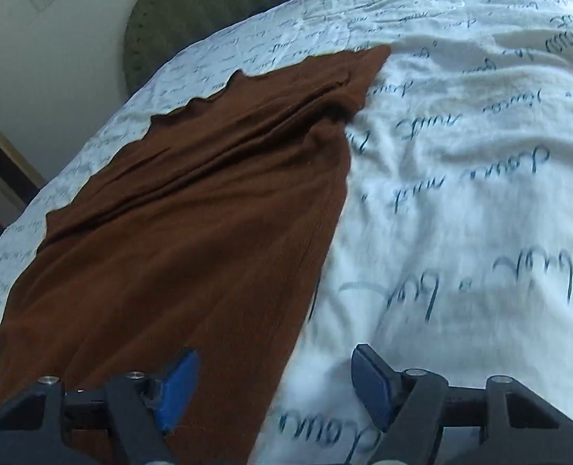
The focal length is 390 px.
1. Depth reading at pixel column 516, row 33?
23.7cm
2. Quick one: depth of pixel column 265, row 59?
56.0cm
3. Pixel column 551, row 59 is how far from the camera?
20.8cm
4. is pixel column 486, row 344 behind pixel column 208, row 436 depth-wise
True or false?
False
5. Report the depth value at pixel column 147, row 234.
32.2cm
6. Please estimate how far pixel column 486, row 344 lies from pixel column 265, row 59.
54.1cm
